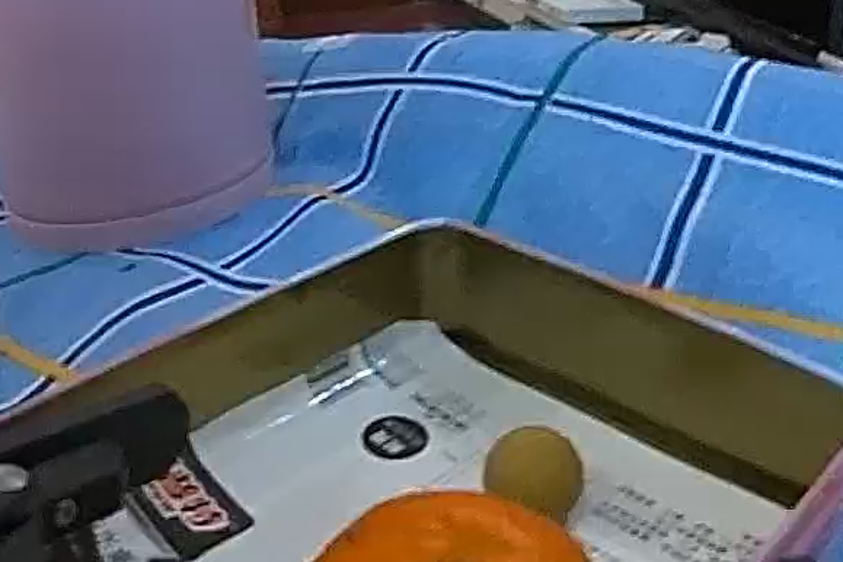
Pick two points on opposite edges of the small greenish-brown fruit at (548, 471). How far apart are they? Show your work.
Real size ≈ 2.4 cm
Opposite edges: (491, 448), (583, 486)
Size in the image = √((583 - 491)² + (486 - 448)²) = 100 px
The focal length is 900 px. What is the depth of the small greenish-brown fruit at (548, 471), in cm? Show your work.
Distance = focal length × real size / size in the image = 900 × 2.4 / 100 = 21.6 cm
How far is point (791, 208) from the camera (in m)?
0.330
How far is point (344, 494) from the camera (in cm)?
23.4
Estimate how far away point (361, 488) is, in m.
0.236
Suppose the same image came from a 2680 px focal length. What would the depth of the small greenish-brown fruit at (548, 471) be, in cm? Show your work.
Distance = focal length × real size / size in the image = 2680 × 2.4 / 100 = 64.3 cm
